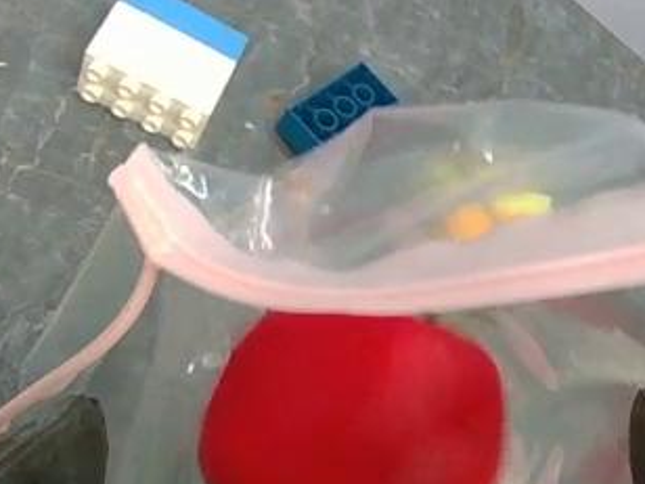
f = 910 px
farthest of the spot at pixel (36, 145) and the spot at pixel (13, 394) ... the spot at pixel (36, 145)
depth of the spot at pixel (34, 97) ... 44.6 cm
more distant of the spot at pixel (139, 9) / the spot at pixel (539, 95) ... the spot at pixel (539, 95)
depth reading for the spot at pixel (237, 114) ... 48.8 cm
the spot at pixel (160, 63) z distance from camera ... 44.3 cm
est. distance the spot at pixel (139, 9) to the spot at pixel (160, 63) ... 3.2 cm
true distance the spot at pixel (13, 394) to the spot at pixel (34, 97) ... 15.0 cm
